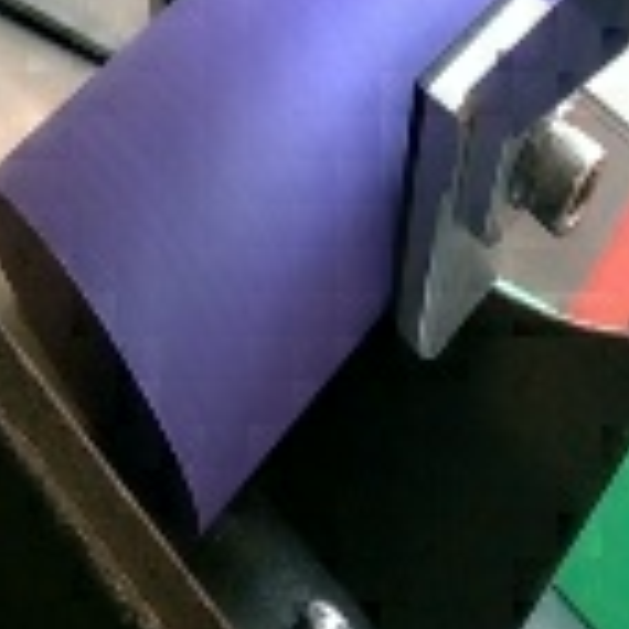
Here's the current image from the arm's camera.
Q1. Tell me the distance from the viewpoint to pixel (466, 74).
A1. Maybe 110 millimetres.

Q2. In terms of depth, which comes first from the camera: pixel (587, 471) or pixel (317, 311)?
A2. It's pixel (317, 311).

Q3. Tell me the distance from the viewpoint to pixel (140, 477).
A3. About 121 millimetres from the camera.

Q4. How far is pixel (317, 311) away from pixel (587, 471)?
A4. Straight line: 60 millimetres.

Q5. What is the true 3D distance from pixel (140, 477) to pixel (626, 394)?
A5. It comes to 81 millimetres.

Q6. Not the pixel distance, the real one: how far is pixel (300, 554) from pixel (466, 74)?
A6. I get 82 millimetres.

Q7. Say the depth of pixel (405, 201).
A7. That's 121 millimetres.

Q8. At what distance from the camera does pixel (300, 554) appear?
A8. Pixel (300, 554) sits about 164 millimetres away.

